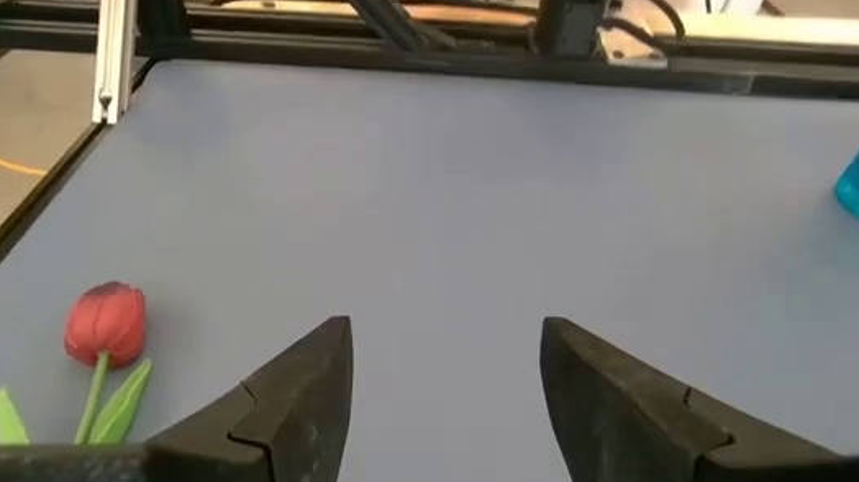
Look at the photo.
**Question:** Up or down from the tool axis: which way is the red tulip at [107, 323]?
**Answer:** You'd move down.

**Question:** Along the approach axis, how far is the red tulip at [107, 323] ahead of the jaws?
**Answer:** Around 0.127 metres to go.

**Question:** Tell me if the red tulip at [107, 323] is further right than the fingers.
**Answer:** no

